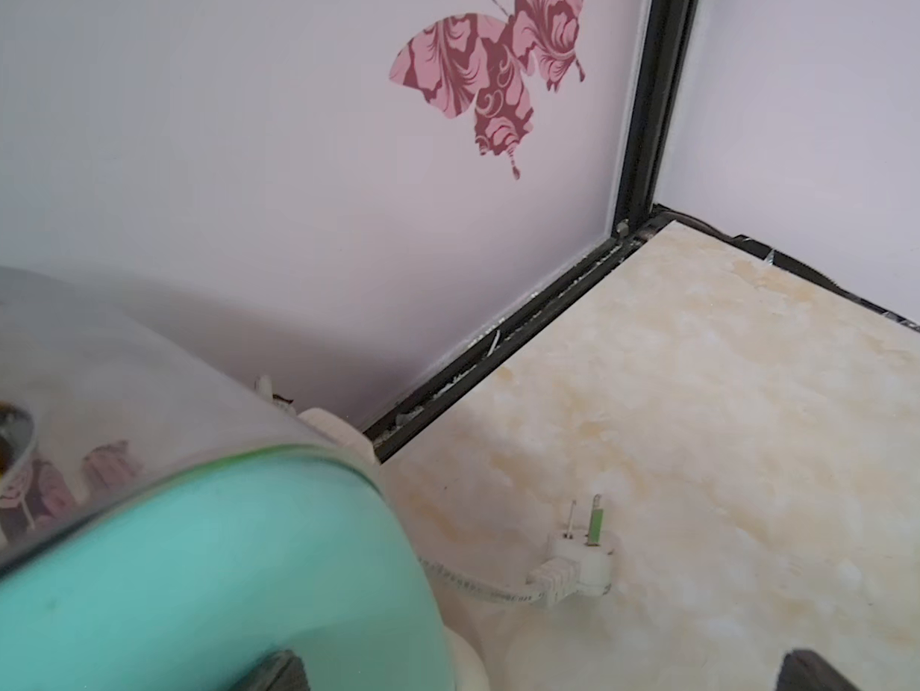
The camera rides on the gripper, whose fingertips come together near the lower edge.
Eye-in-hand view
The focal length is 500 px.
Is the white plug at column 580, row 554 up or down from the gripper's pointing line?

down

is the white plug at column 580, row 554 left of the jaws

no

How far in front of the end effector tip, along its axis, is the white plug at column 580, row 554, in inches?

5.0

